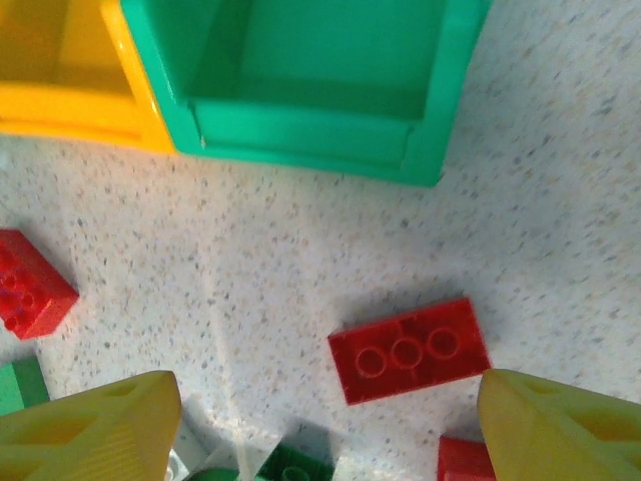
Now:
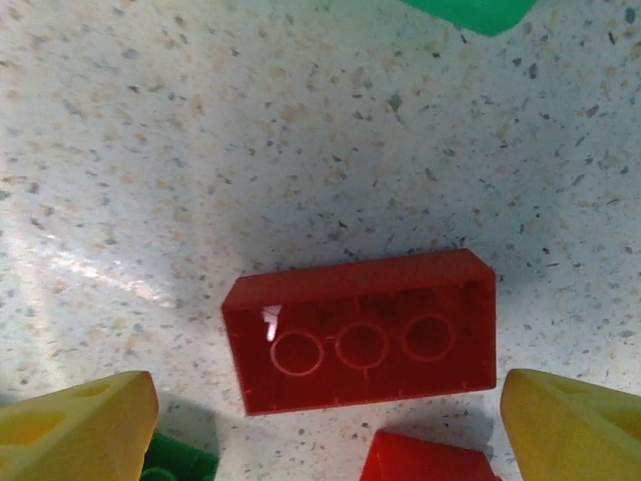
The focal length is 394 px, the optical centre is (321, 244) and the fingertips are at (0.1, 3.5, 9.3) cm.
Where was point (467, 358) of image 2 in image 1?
[470, 354]
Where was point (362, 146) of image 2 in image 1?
[392, 248]
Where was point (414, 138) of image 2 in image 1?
[419, 239]
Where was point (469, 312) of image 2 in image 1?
[464, 325]
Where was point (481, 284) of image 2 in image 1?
[465, 306]
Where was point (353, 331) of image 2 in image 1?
[400, 344]
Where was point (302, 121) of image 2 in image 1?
[359, 241]
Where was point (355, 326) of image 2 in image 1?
[400, 341]
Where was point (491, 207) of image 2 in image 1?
[474, 269]
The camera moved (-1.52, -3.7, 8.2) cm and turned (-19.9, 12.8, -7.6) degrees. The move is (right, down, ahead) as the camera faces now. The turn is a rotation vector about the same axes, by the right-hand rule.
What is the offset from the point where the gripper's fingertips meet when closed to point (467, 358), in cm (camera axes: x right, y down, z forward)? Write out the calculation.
Same point in image 1: (470, 354)
Lens distortion: small
Corrected for the turn = (470, 354) rotated by (19.9, -12.8, 7.6) degrees = (366, 224)
Disparity in y = 224 − 358 = -134 px
Pixels from centre = 224 − 244 = -20 px
Depth = (focal length × move down − pixels from centre × move ahead) ÷ disparity = (394 × (-3.7) − (-20) × 8.2) ÷ (-134) = (-1457.8 − (-164)) ÷ (-134) = -1293.8 ÷ (-134) = 9.7 cm
Right of the camera = (x − centre x) × depth ÷ focal length = (467 − 321) × 9.7 ÷ 394 = 3.6 cm
Down from the camera = (y − centre y) × depth ÷ focal length = (358 − 244) × 9.7 ÷ 394 = 2.8 cm
Offset = (right, down, depth) − fingertips = (3.6, 2.8, 9.7) − (0.1, 3.5, 9.3) = (3.5, -0.7, 0.4) cm
Would the fingertips close on that exact spot? maybe
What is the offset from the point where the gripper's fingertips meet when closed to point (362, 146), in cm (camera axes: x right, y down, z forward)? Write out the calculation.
Same point in image 1: (392, 248)
Lens distortion: small
Corrected for the turn = (392, 248) rotated by (19.9, -12.8, 7.6) degrees = (312, 111)
Disparity in x = 312 − 362 = -50 px
Pixels from centre = 312 − 321 = -9 px
Depth = (focal length × move right − pixels from centre × move ahead) ÷ disparity = (394 × (-1.52) − (-9) × 8.2) ÷ (-50) = (-598.88 − (-73.8)) ÷ (-50) = -525.08 ÷ (-50) = 10.5 cm
Right of the camera = (x − centre x) × depth ÷ focal length = (362 − 321) × 10.5 ÷ 394 = 1.1 cm
Down from the camera = (y − centre y) × depth ÷ focal length = (146 − 244) × 10.5 ÷ 394 = -2.6 cm
Offset = (right, down, depth) − fingertips = (1.1, -2.6, 10.5) − (0.1, 3.5, 9.3) = (1.0, -6.1, 1.2) cm
Would the fingertips close on that exact spot? no
